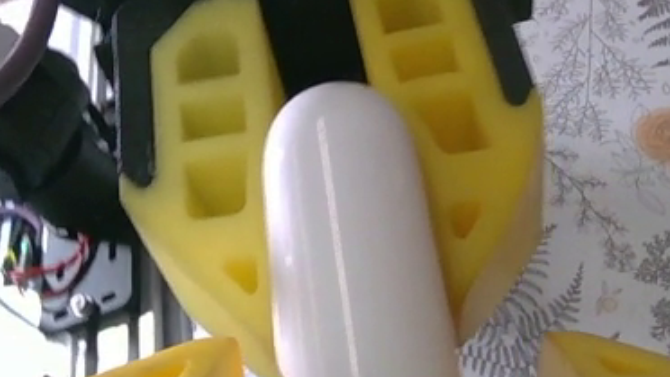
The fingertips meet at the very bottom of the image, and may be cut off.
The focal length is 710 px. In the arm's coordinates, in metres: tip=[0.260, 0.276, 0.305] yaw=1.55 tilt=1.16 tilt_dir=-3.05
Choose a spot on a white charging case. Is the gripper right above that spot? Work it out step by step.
White charging case: pixel (352, 300)
Spot straight below the gripper: (392, 368)
Offset right in the picture ≈ 0.000 m
Offset up in the picture ≈ 0.003 m
Picture right, in the arm's axes = (cos(yaw), sin(yaw)) = (cos(1.55), sin(1.55)) = (0.021, 1.000)
Picture up, in the arm's axes = (-sin(yaw), cos(yaw)) = (-1.000, 0.021)
Move = offset right × picture right + offset up × picture up = 0.000 × (0.021, 1.000) + 0.003 × (-1.000, 0.021) = (-0.003, 0.000) m
Target = tip + move = (0.260, 0.276) + (-0.003, 0.000) = (0.257, 0.276) m
Distance to move = √((-0.003)² + 0.000²) = 0.003 m
Lined up (within 0.02 m)? 0.003 < 0.02, so yes
